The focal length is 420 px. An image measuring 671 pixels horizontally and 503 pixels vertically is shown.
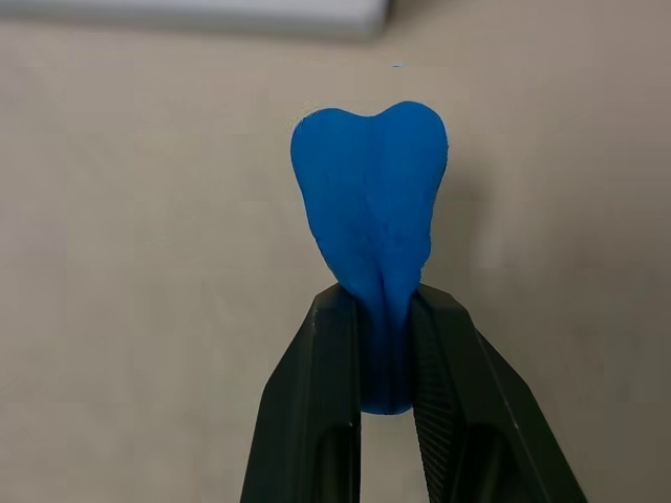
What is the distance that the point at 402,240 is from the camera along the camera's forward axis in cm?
8.7

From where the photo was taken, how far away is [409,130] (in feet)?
0.29

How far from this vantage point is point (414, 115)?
91 millimetres

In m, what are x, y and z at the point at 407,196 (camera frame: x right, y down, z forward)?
(0.016, -0.012, 0.088)

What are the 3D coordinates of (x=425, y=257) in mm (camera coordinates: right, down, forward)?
(20, 1, 87)

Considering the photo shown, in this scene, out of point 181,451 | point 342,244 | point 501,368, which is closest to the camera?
point 501,368

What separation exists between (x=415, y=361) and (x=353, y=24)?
134 mm

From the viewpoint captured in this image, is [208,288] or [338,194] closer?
[338,194]

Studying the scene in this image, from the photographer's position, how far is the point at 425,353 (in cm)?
7.3

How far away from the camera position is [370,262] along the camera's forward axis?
0.09 meters

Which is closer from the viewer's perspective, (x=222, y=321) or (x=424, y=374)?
(x=424, y=374)

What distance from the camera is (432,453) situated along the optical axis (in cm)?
7.0

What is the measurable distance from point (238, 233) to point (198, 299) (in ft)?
0.09

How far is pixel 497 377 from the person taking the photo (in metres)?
0.07

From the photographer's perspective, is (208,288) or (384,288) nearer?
(384,288)

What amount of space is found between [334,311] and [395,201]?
28 mm

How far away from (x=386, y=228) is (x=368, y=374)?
30 millimetres

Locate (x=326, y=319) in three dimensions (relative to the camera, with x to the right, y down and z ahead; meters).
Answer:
(-0.001, 0.012, 0.074)

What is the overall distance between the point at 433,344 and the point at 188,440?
0.10 m

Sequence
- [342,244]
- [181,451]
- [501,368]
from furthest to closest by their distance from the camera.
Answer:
[181,451]
[342,244]
[501,368]

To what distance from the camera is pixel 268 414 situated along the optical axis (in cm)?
6.2

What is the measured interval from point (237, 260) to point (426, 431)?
94 mm

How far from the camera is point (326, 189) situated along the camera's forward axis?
9.0 cm
